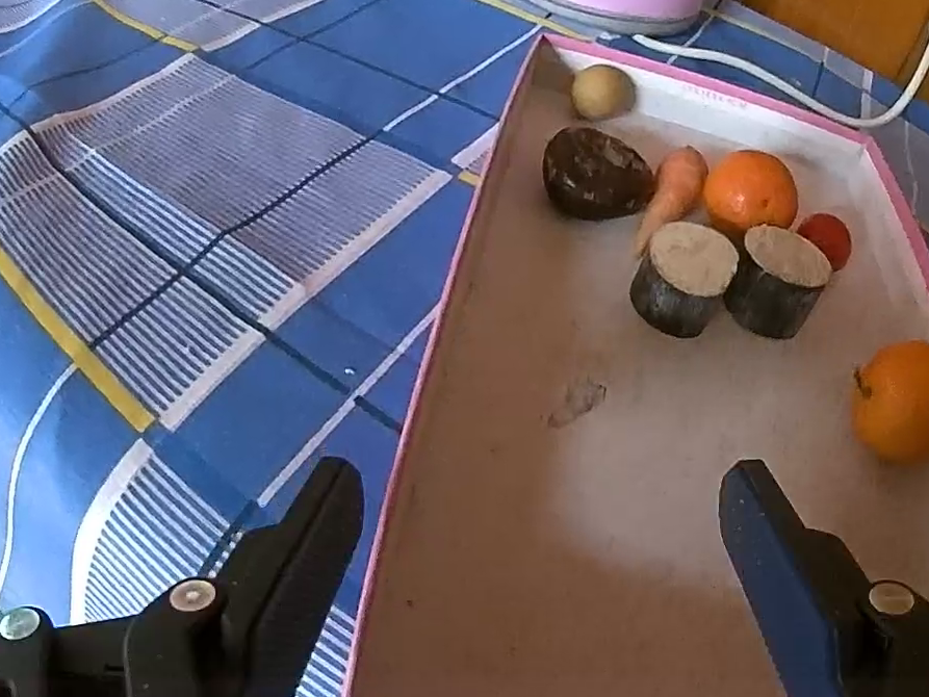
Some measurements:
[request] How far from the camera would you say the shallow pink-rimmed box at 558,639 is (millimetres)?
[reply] 140 mm from the camera.
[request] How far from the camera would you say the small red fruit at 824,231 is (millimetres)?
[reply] 242 mm from the camera.
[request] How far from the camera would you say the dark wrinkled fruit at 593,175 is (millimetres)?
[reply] 233 mm from the camera.
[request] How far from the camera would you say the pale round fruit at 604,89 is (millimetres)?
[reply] 286 mm from the camera.
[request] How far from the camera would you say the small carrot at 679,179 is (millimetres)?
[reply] 248 mm from the camera.
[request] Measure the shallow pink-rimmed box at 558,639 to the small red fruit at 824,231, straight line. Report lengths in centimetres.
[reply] Roughly 19 cm.
